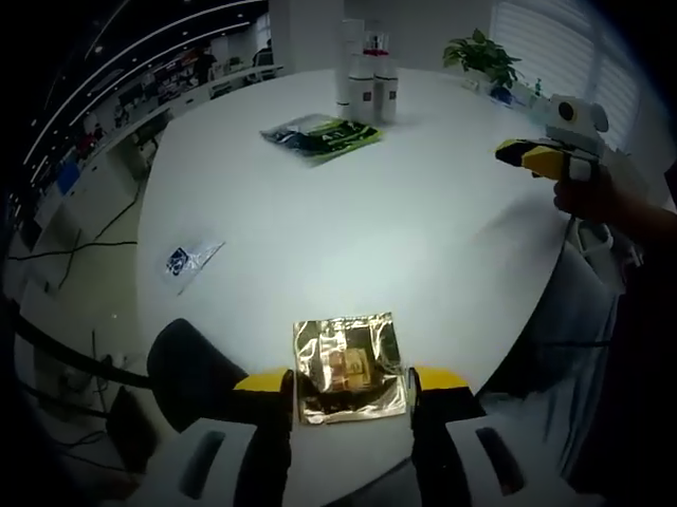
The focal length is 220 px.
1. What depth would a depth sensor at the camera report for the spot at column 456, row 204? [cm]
Approx. 19.3 cm
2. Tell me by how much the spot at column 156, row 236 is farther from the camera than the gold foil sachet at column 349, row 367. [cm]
Approx. 6.0 cm
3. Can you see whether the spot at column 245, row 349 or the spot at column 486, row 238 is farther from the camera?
The spot at column 486, row 238
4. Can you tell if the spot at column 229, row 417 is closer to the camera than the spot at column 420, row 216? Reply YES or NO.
YES
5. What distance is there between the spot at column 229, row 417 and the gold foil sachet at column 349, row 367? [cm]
Approx. 7.3 cm
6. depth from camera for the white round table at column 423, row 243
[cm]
Approx. 16.6 cm
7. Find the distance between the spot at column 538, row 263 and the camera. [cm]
Approx. 15.6 cm
